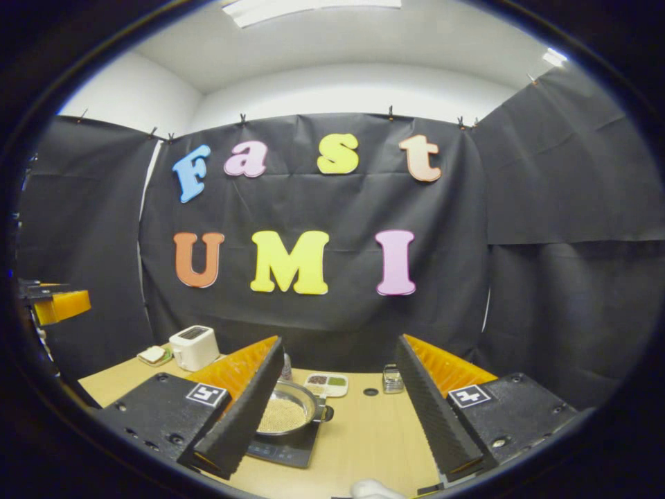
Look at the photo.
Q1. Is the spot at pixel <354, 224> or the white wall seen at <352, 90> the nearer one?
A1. the spot at pixel <354, 224>

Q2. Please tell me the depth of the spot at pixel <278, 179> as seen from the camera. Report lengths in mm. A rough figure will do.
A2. 914 mm

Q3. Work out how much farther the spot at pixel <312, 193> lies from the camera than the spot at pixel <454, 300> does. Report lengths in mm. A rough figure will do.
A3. 131 mm

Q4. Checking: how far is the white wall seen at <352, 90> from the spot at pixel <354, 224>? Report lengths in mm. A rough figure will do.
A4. 1022 mm

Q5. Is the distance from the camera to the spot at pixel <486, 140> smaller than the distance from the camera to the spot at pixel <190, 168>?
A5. yep

